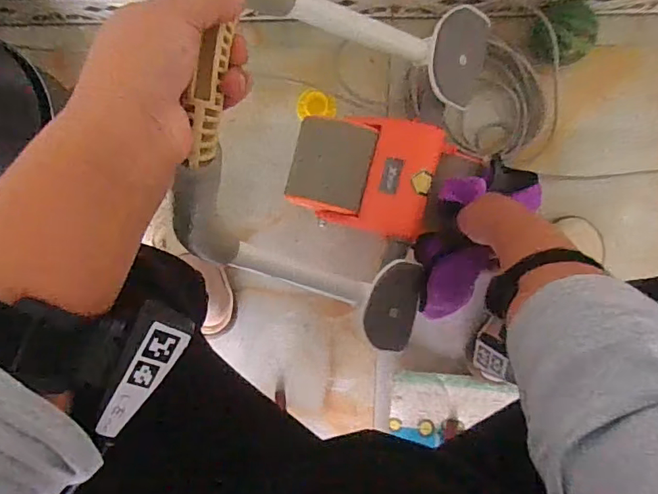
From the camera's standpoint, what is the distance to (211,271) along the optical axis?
64.4cm

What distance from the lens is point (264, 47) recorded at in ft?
2.162

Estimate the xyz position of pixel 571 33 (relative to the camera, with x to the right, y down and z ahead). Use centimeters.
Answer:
(28.6, -25.3, 60.4)

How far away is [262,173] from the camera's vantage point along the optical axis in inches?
28.19

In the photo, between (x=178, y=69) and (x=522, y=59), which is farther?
(x=522, y=59)

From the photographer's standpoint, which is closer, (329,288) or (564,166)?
(329,288)

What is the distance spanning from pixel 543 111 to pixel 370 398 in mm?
445

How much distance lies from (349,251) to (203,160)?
1.455 ft

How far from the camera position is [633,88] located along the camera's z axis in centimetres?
66.8

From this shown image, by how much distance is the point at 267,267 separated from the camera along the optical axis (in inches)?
19.52

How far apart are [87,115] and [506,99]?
1.915ft

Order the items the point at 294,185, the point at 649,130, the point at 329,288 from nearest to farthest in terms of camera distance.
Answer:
the point at 329,288
the point at 294,185
the point at 649,130

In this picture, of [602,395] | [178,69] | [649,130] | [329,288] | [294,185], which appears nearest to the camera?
[178,69]

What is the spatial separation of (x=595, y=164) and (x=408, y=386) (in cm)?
39.2

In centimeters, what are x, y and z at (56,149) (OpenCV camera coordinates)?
(-11.8, -4.2, 20.5)

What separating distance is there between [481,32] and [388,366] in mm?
437

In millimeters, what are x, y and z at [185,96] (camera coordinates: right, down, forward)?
(-81, -85, 271)

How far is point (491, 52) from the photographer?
2.198 ft

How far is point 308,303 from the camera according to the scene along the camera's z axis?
724mm

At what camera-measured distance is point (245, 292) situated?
0.713 m

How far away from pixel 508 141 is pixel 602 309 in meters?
0.421

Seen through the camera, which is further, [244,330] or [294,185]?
[244,330]

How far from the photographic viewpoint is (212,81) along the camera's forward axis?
0.276 m
